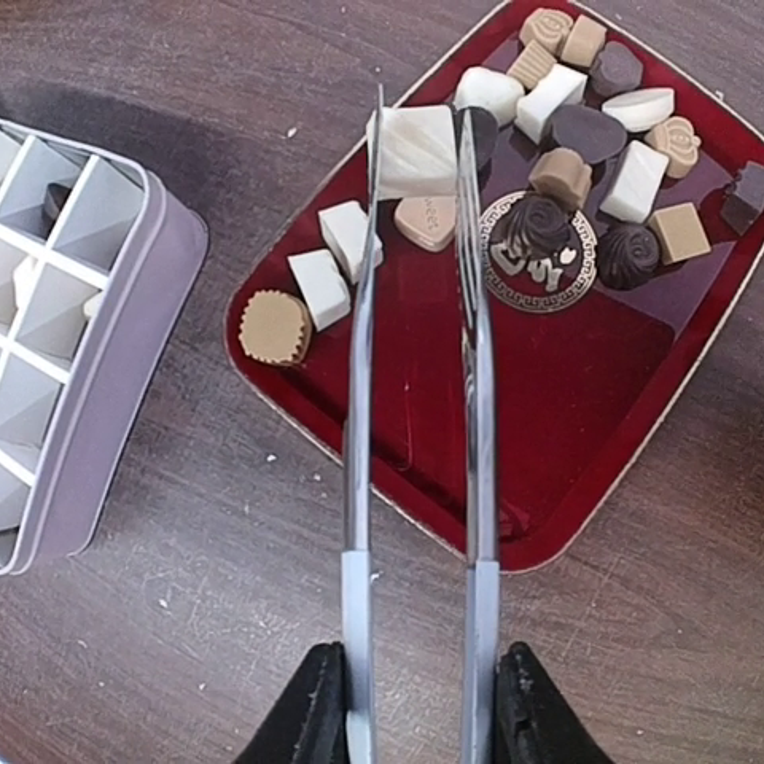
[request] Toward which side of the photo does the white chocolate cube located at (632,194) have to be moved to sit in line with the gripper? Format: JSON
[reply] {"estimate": "left"}
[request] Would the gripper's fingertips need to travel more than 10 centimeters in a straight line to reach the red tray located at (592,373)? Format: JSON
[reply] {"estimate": true}
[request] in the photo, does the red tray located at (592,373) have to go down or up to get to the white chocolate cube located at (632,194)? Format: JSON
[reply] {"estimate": "up"}
